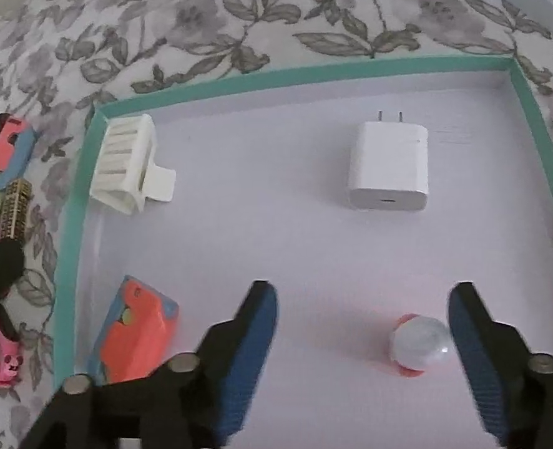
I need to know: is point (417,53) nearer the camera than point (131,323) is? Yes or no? no
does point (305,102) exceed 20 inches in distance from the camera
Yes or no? no
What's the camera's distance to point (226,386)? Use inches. 3.0
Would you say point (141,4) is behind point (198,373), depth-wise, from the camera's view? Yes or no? yes
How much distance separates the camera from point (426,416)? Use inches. 6.6
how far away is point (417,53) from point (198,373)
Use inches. 10.2
